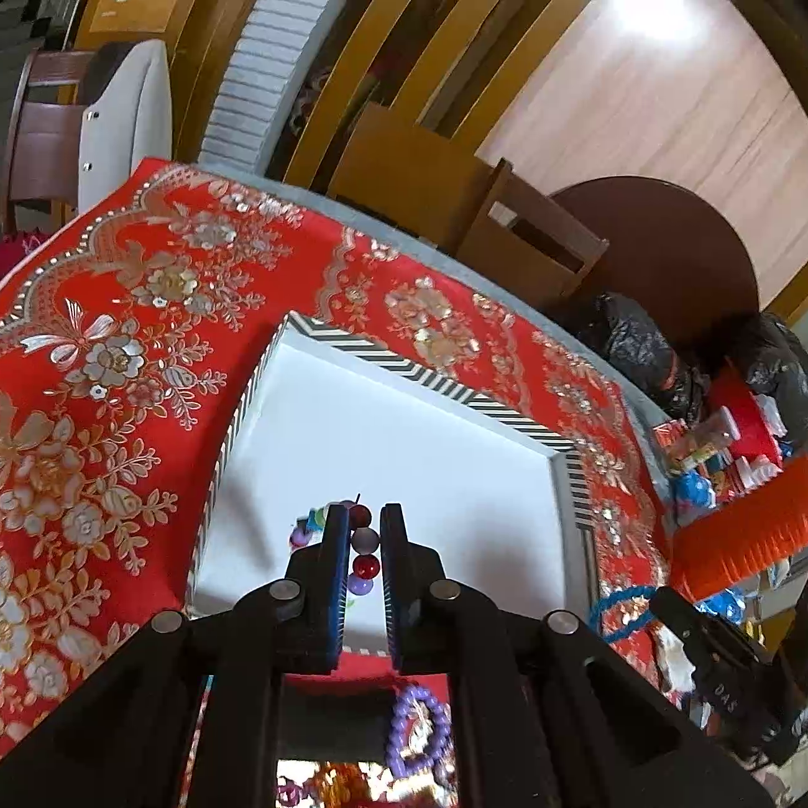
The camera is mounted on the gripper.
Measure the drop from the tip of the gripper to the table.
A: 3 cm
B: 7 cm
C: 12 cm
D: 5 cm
C
